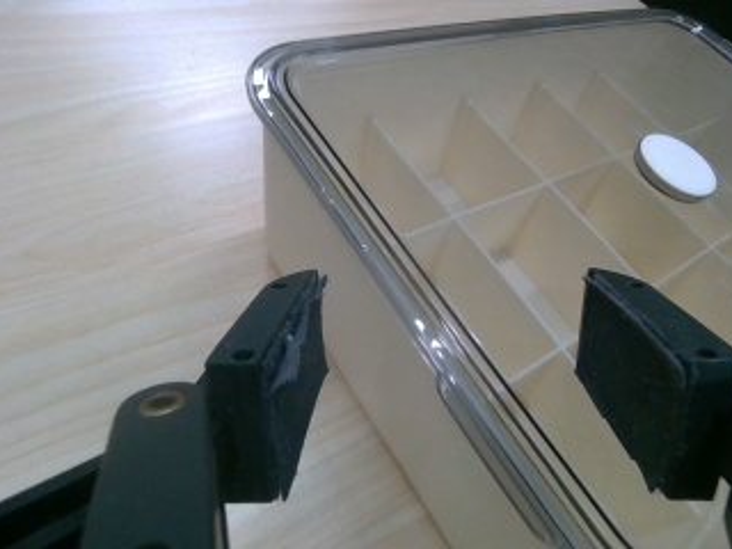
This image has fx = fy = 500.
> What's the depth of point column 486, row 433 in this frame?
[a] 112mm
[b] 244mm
[a] 112mm
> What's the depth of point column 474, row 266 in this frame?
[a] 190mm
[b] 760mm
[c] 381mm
[a] 190mm
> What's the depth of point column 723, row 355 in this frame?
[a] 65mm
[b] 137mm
[a] 65mm
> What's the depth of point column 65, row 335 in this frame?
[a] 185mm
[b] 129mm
[a] 185mm
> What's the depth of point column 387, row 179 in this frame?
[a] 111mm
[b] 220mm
[b] 220mm
